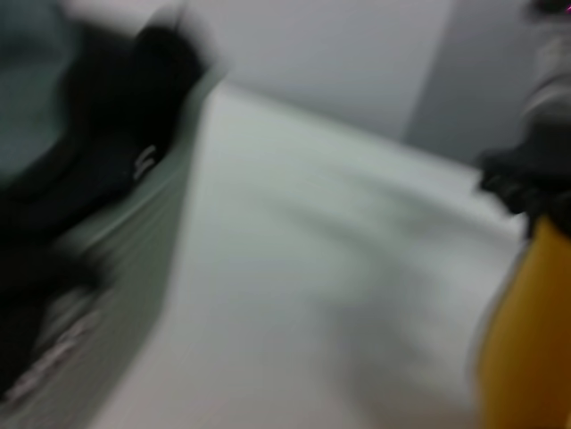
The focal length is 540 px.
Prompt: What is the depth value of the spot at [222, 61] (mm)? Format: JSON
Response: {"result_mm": 784}

